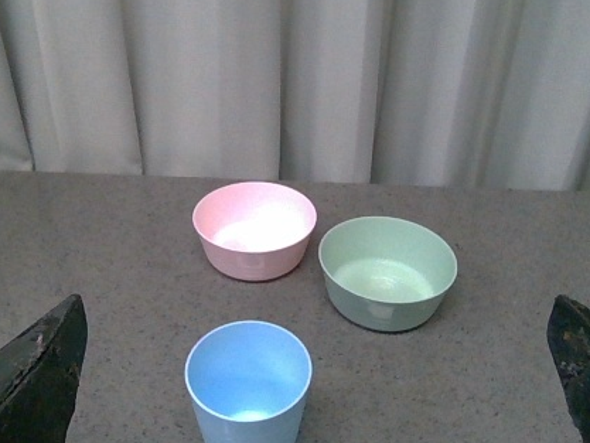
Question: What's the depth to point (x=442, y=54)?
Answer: I'd estimate 629 mm.

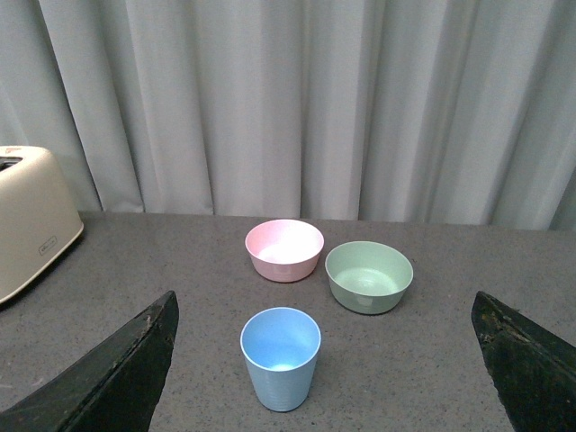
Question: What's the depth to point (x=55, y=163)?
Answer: I'd estimate 562 mm.

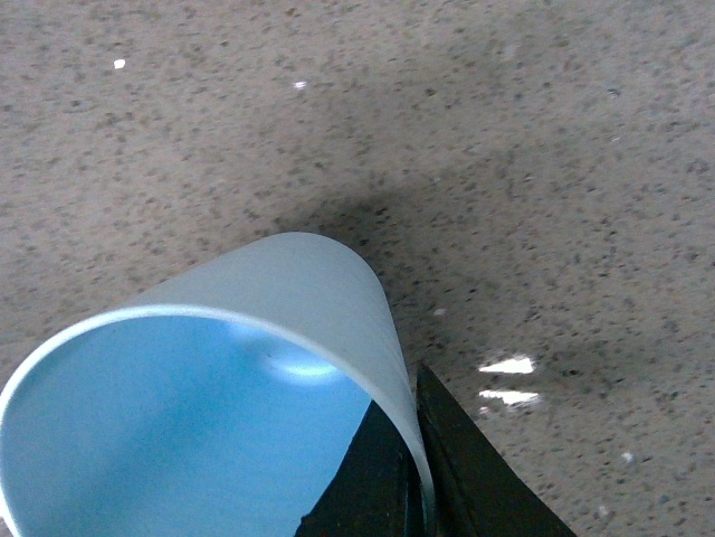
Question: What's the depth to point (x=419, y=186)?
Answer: I'd estimate 159 mm.

